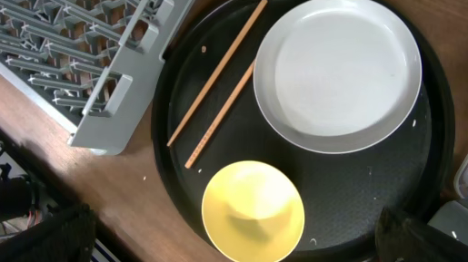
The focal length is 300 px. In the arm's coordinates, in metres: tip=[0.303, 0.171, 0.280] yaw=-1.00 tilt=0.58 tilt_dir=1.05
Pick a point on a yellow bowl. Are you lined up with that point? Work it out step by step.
Yellow bowl: at (253, 212)
Going straight down, the gripper lands at: (300, 158)
Gap right in the picture ≈ -0.059 m
Gap up in the picture ≈ -0.071 m
Picture right, in the arm's axes = (cos(yaw), sin(yaw)) = (cos(-1.00), sin(-1.00)) = (0.540, -0.841)
Picture up, in the arm's axes = (-sin(yaw), cos(yaw)) = (0.841, 0.540)
Move = gap right × picture right + gap up × picture up = -0.059 × (0.540, -0.841) + (-0.071) × (0.841, 0.540) = (-0.092, 0.011) m
Goal = tip + move = (0.303, 0.171) + (-0.092, 0.011) = (0.211, 0.182) m
Distance to move = √((-0.092)² + 0.011²) = 0.093 m
Lined up (within 0.02 m)? 0.093 ≥ 0.02, so no
